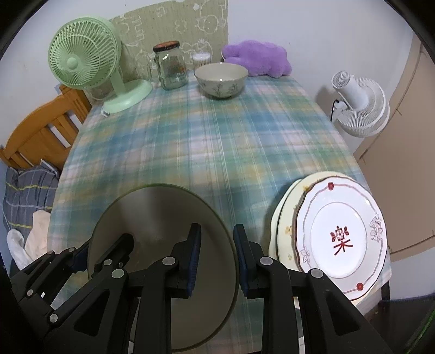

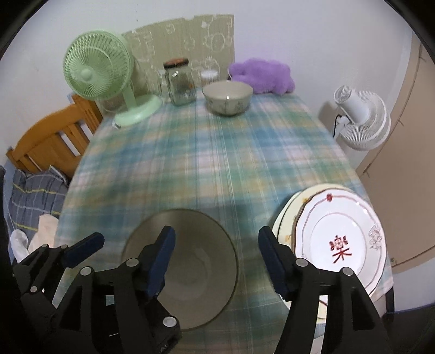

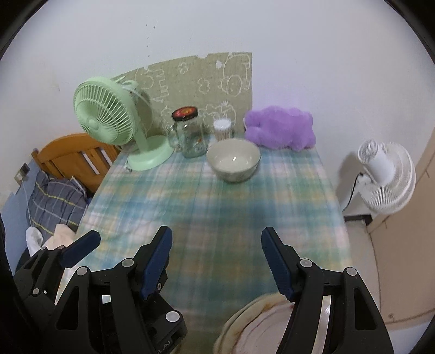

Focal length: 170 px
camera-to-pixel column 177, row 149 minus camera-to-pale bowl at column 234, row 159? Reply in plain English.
Pixel column 177, row 149 is more remote from the camera than the pale bowl at column 234, row 159 by 11 centimeters.
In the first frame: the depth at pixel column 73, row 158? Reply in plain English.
The distance from the camera to pixel column 73, row 158 comes out to 31 centimeters.
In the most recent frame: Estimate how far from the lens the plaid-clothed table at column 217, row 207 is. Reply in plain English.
The depth of the plaid-clothed table at column 217, row 207 is 37 centimeters.
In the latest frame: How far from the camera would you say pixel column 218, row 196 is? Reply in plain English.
The range from the camera to pixel column 218, row 196 is 39 centimeters.
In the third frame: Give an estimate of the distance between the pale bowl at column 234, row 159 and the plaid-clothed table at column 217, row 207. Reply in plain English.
The actual distance between the pale bowl at column 234, row 159 and the plaid-clothed table at column 217, row 207 is close to 13 centimeters.
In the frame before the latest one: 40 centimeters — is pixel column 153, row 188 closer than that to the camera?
Yep.
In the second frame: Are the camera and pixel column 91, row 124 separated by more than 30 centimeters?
Yep.
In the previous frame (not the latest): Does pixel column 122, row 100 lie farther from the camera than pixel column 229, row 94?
Yep.
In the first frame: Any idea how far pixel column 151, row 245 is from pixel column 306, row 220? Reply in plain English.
The direct distance between pixel column 151, row 245 and pixel column 306, row 220 works out to 18 centimeters.
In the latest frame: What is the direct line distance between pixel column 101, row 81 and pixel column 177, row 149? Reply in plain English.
The real-world distance between pixel column 101, row 81 and pixel column 177, row 149 is approximately 33 centimeters.
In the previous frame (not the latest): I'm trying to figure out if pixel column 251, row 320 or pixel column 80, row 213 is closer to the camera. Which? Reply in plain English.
Of pixel column 251, row 320 and pixel column 80, row 213, the camera is closer to pixel column 251, row 320.
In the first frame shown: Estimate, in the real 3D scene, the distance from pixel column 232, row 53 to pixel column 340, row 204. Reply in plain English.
Measured in 3D, the distance from pixel column 232, row 53 to pixel column 340, row 204 is 49 centimeters.
